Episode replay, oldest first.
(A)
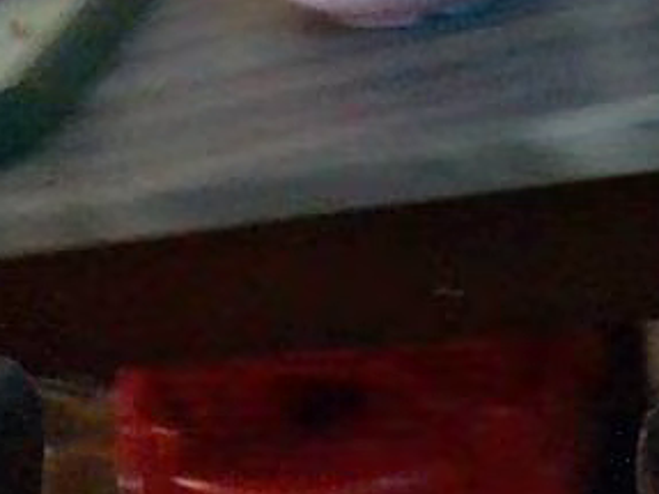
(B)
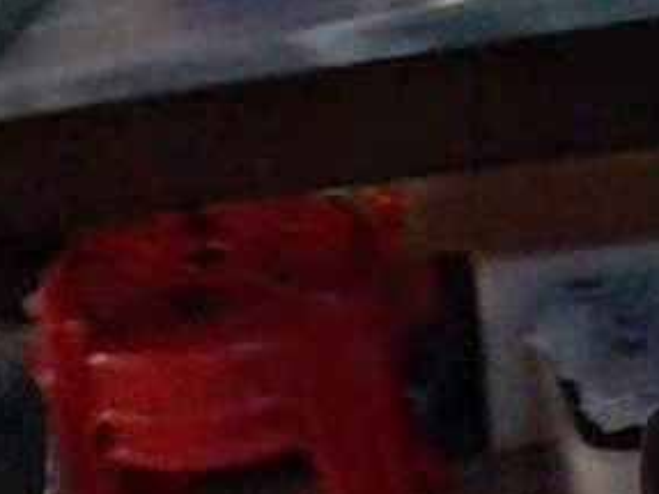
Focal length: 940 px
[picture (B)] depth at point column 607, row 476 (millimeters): 918
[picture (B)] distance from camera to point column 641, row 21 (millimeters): 440
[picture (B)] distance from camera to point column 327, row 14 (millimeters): 465
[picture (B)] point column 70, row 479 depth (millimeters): 816
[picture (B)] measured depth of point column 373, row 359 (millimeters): 748
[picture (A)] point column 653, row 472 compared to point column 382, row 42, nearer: point column 653, row 472
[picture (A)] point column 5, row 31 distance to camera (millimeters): 362
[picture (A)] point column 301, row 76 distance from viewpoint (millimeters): 322
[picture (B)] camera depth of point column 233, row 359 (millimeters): 709
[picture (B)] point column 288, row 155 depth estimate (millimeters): 486
